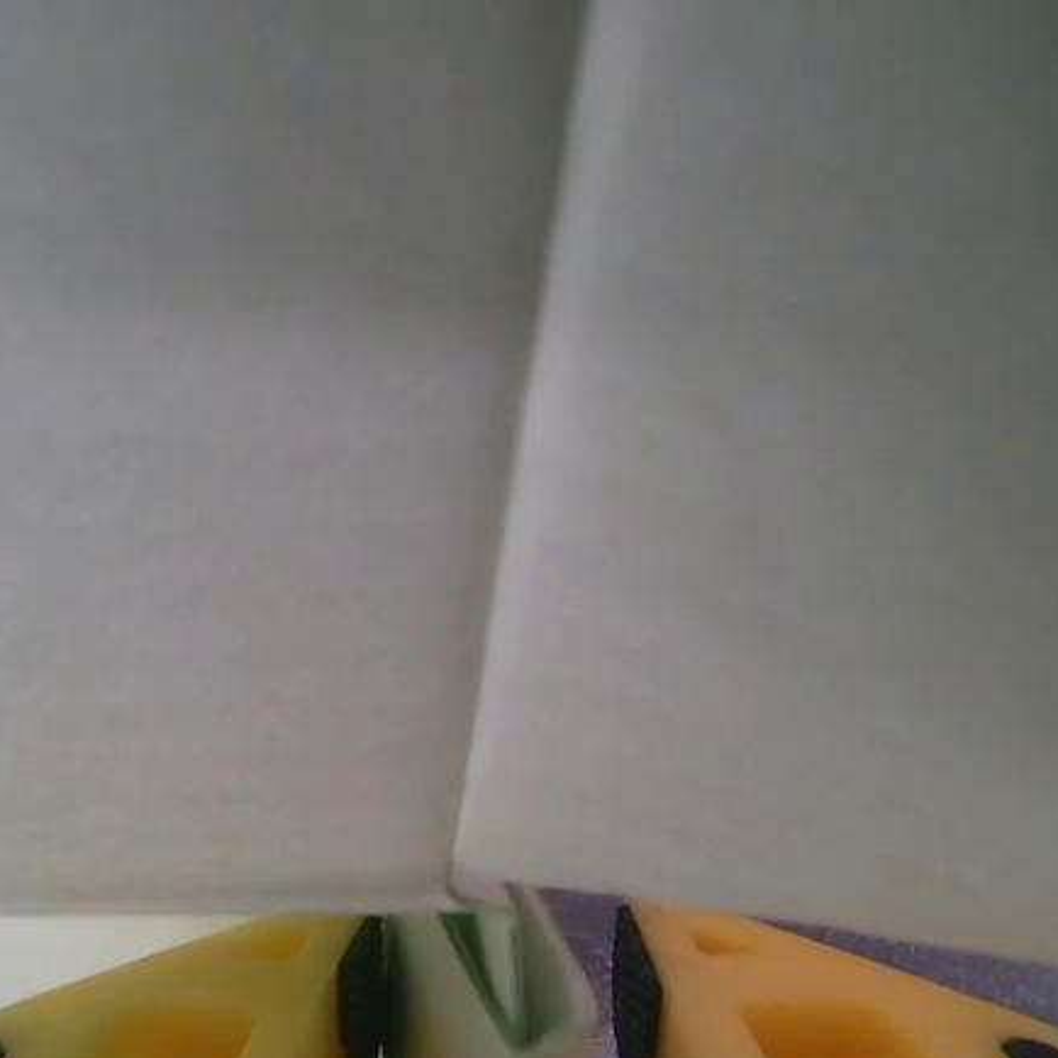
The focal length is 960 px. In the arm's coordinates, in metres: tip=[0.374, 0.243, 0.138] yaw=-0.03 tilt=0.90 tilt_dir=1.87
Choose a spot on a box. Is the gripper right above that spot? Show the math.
Box: pixel (120, 440)
Going straight down, the gripper lands at: (498, 935)
Offset right in the picture ≈ 0.001 m
Offset up in the picture ≈ 0.025 m
Picture right, in the arm's axes = (cos(yaw), sin(yaw)) = (cos(-0.03), sin(-0.03)) = (1.000, -0.030)
Picture up, in the arm's axes = (-sin(yaw), cos(yaw)) = (0.030, 1.000)
Move = offset right × picture right + offset up × picture up = 0.001 × (1.000, -0.030) + 0.025 × (0.030, 1.000) = (0.002, 0.025) m
New position = tip + move = (0.374, 0.243) + (0.002, 0.025) = (0.376, 0.268) m
Length of the move = √(0.002² + 0.025²) = 0.025 m
Lined up (within 0.02 m)? 0.025 ≥ 0.02, so no
